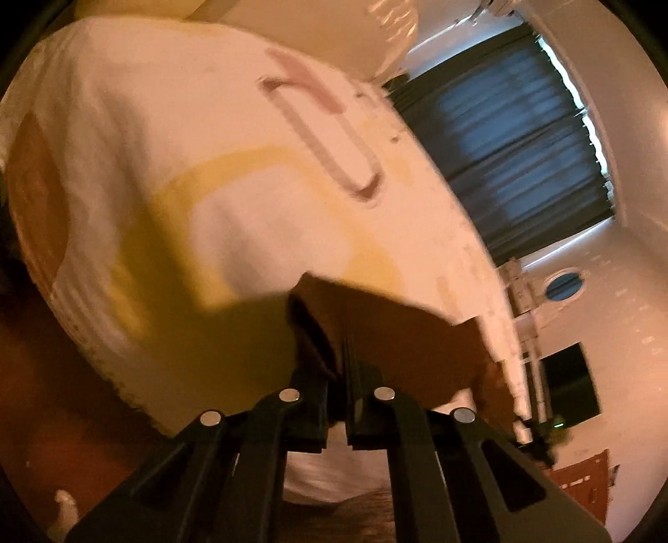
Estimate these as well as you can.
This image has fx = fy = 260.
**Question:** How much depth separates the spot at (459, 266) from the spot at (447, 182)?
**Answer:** ~213.0 cm

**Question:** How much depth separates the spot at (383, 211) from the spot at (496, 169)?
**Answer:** ~211.4 cm

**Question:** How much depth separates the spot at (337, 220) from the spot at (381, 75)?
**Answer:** ~92.3 cm

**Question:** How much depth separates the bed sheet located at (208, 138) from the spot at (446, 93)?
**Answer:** ~199.8 cm

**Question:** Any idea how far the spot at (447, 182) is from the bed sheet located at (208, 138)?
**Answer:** ~320.0 cm

